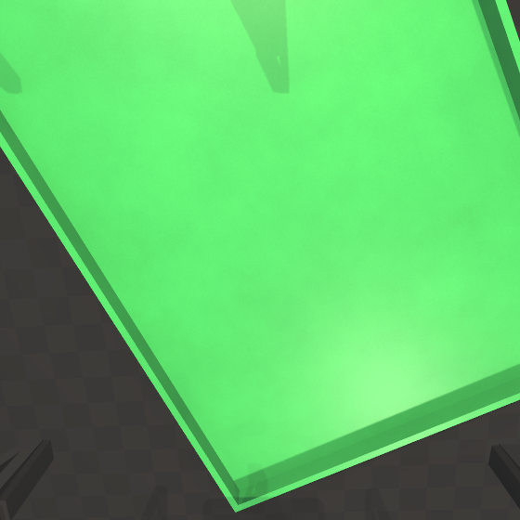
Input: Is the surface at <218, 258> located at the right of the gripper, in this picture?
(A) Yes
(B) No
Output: B
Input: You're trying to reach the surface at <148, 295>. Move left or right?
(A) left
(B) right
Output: A
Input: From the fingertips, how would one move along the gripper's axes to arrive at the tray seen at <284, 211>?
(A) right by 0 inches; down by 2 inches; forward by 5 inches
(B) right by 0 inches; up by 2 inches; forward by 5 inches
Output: B
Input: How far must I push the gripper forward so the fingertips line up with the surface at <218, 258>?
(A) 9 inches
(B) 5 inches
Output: B
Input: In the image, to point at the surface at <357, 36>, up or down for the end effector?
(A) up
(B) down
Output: A
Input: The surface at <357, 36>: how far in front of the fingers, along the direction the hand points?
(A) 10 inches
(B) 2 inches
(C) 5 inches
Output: C
